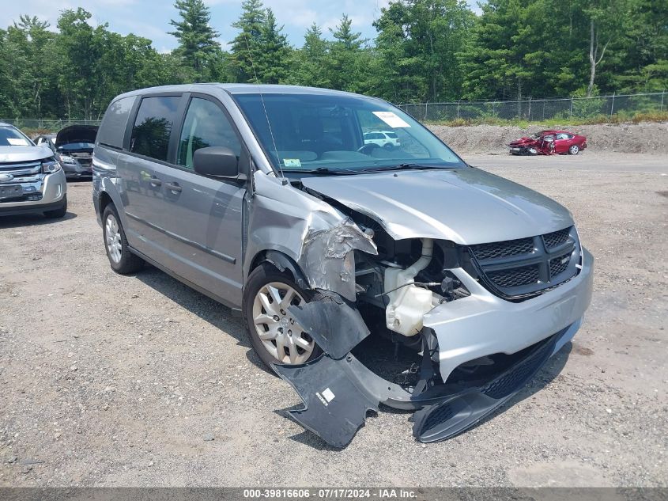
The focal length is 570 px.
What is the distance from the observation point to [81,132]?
1781 centimetres

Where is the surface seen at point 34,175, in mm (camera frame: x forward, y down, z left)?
(9828, -1302, 5194)

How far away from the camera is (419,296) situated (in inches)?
130

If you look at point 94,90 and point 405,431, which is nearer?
point 405,431

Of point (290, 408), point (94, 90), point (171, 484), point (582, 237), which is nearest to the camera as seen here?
point (171, 484)

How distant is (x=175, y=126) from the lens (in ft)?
16.5

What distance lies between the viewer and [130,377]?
408 centimetres

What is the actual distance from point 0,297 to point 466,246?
5.04m

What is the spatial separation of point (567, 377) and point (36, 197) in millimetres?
9129

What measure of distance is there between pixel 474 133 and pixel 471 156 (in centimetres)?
557

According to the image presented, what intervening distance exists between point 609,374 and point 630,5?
166 ft

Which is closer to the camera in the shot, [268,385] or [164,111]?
[268,385]

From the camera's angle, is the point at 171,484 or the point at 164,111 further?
the point at 164,111

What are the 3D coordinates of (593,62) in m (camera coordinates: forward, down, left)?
(45.06, -14.95, -20.61)

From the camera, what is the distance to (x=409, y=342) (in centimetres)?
344

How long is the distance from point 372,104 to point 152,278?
322 centimetres

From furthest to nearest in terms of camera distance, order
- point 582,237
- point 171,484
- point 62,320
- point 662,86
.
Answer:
point 662,86
point 582,237
point 62,320
point 171,484

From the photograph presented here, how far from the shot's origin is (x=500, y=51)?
47906 mm

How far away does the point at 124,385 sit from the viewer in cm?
396

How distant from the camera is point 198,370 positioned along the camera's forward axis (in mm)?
4180

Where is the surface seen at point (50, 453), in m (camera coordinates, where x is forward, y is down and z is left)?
(3.18, 1.13, 1.59)

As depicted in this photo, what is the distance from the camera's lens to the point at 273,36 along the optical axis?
5603 cm

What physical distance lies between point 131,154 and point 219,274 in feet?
6.91
